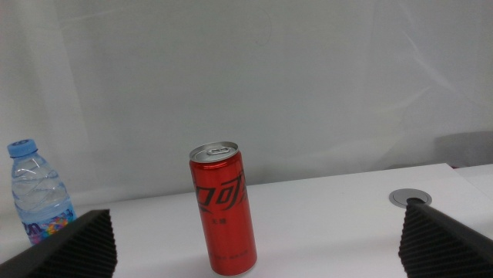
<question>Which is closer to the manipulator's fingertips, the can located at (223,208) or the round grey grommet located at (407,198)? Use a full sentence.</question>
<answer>Given the can located at (223,208) and the round grey grommet located at (407,198), the closer one to the gripper is the can.</answer>
